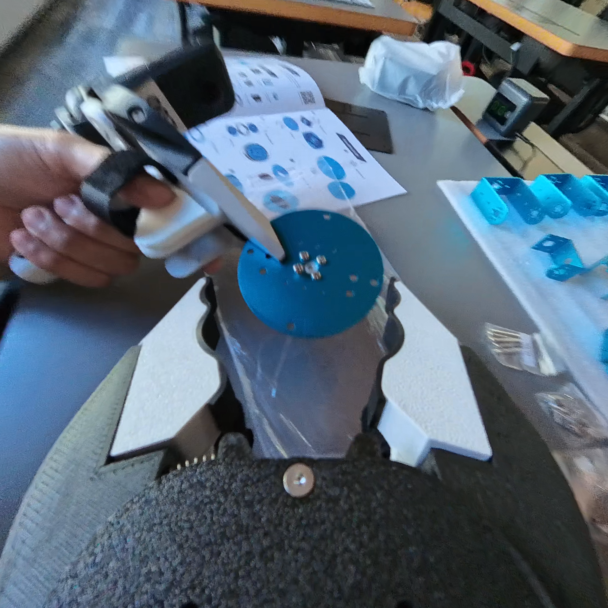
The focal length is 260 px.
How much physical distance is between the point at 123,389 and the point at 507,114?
64.5 cm

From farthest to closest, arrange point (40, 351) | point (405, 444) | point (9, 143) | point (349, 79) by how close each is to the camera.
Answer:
point (349, 79), point (40, 351), point (9, 143), point (405, 444)

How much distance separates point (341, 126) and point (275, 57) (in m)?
0.260

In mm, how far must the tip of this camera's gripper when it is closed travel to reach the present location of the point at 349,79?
546

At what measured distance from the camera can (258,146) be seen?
1.105 ft

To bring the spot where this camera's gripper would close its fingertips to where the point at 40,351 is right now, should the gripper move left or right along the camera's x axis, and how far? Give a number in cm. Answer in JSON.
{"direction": "left", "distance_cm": 18.4}

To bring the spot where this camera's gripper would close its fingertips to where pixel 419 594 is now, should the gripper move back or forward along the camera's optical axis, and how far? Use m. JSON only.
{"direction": "back", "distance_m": 0.115}

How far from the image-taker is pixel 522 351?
0.225m

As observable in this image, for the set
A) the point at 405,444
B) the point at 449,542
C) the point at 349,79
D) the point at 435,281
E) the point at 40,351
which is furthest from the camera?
the point at 349,79

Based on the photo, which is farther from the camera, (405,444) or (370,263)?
(370,263)

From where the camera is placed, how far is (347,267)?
5.54 inches

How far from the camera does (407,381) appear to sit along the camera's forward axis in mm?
74

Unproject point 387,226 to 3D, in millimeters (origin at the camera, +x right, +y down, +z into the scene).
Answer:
(96, -89, 293)

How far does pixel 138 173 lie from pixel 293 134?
29.9 centimetres

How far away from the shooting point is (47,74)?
173.4cm

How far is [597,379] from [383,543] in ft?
0.988

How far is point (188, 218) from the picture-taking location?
0.443 ft

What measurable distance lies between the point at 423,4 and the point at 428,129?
8.468 ft

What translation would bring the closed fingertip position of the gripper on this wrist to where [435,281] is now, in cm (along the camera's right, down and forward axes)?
(13.5, -0.8, 10.8)

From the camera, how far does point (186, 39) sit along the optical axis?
91.4cm

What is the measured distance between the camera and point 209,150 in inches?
12.50

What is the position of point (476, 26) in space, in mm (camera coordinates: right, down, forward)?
(886, -1428, 1314)

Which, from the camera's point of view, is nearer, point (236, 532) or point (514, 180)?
point (236, 532)

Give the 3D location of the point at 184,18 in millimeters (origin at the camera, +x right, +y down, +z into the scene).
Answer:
(-446, -1068, 954)

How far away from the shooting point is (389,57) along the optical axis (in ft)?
1.432

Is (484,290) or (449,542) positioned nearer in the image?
(449,542)

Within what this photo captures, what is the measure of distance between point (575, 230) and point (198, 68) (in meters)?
0.457
